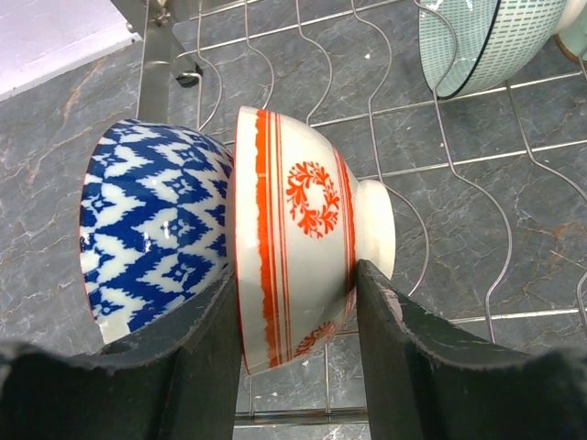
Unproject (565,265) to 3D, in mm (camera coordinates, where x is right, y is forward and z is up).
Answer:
(152, 214, -25)

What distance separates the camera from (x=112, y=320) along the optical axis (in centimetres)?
11.6

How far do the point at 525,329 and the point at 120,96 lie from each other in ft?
1.215

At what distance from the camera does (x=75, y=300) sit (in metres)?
0.306

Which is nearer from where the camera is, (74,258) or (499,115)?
(499,115)

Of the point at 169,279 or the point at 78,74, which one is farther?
the point at 78,74

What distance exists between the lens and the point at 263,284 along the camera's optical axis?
0.118 m

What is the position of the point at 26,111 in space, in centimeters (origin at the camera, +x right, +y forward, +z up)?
(-26.8, 40.4, 10.9)

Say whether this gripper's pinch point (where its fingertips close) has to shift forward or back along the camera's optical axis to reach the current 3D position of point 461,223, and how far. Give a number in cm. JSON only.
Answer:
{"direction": "forward", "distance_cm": 9.0}

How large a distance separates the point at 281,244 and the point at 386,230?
52 mm

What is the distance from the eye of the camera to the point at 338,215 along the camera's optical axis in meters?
0.134

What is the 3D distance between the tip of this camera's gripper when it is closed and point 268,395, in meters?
0.125

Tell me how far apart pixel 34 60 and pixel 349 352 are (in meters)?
0.489

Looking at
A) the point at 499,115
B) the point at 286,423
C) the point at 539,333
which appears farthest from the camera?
the point at 499,115

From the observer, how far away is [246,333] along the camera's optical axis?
0.083 meters

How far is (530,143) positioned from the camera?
0.243 meters

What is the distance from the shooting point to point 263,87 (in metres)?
0.323

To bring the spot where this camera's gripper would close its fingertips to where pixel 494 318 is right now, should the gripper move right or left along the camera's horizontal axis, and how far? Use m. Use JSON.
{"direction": "right", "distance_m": 0.109}

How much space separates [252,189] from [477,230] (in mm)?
168

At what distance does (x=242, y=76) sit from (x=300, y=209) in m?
0.243

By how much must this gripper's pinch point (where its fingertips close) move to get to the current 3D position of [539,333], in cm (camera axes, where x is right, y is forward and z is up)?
(12.9, 5.8, -4.2)

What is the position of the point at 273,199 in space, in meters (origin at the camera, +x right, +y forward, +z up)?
(-0.006, 0.122, 0.006)

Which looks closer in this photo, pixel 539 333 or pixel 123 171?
pixel 123 171

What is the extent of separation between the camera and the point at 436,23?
0.794 feet

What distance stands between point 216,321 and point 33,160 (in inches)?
14.63

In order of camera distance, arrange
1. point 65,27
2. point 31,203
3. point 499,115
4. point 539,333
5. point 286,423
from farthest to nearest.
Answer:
point 65,27 → point 31,203 → point 499,115 → point 286,423 → point 539,333

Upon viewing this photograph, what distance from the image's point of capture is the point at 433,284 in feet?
0.762
